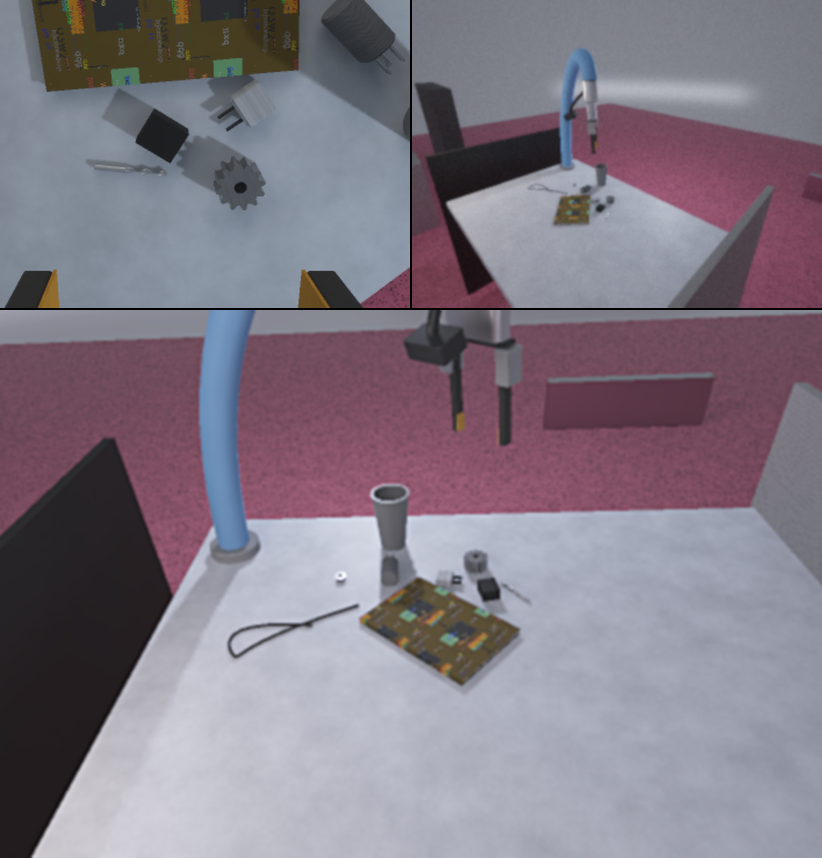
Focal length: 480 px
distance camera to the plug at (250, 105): 39.2 centimetres.
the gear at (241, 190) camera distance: 41.2 centimetres.
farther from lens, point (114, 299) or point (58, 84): Point (114, 299).
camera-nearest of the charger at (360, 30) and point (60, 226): The charger at (360, 30).
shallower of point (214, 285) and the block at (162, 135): The block at (162, 135).
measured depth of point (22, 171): 40.9 centimetres.
